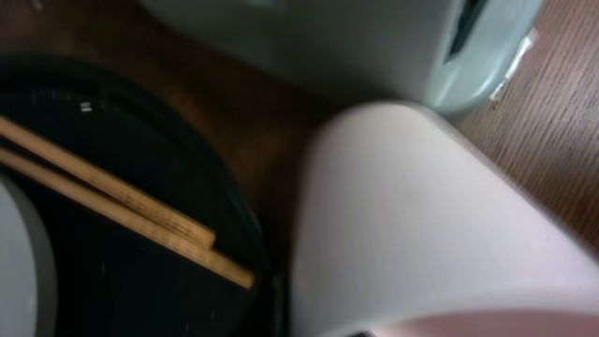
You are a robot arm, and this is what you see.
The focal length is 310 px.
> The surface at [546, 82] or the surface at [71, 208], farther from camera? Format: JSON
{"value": "surface at [71, 208]"}
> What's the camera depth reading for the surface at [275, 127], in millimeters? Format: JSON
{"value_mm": 165}
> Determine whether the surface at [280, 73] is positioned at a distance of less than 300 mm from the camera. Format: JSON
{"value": true}
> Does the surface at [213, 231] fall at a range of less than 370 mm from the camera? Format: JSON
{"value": true}
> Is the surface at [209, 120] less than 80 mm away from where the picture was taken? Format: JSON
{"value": false}
